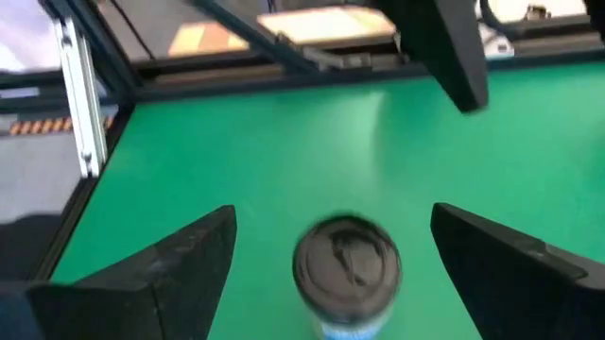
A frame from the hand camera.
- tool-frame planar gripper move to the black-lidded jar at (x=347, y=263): right 0.3 in, then down 0.8 in
